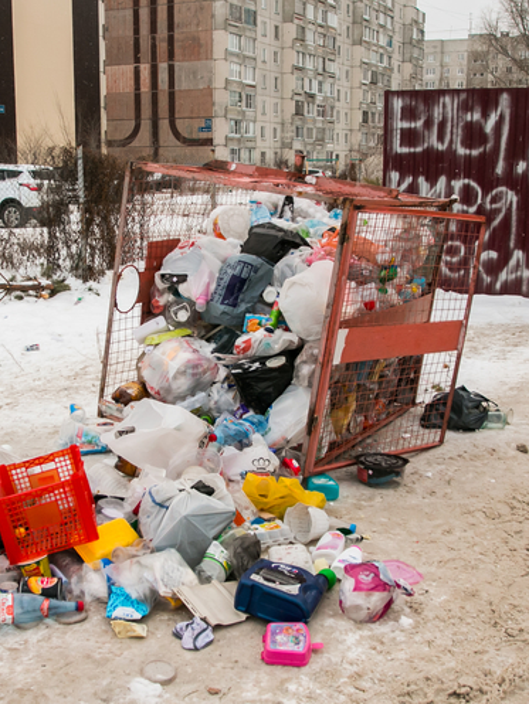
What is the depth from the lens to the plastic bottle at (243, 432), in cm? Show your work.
Edge pixels: (214, 432), (267, 427)
Actual span across the line of sight ≈ 29.4 cm
Span in the image = sqrt((267 - 214)^2 + (432 - 427)^2) = 53 px
Focal length ≈ 770 px
Distance = focal length * actual span / span in the image = 770 * 29.4 / 53 = 427.1 cm
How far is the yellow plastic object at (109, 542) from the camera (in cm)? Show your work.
Edge pixels: (79, 555), (130, 526)
Actual span across the line of sight ≈ 25.1 cm
Span in the image = sqrt((130 - 79)^2 + (555 - 526)^2) = 59 px
Distance = focal length * actual span / span in the image = 770 * 25.1 / 59 = 327.6 cm
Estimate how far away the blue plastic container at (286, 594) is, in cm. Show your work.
Edge pixels: (239, 580), (317, 605)
Actual span across the line of sight ≈ 30.7 cm
Span in the image = sqrt((317 - 239)^2 + (605 - 580)^2) = 82 px
Distance = focal length * actual span / span in the image = 770 * 30.7 / 82 = 288.3 cm
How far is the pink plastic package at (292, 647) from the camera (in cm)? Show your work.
Edge pixels: (263, 644), (323, 644)
Actual span across the line of sight ≈ 20.8 cm
Span in the image = 323 - 263 = 60 px
Distance = focal length * actual span / span in the image = 770 * 20.8 / 60 = 266.9 cm
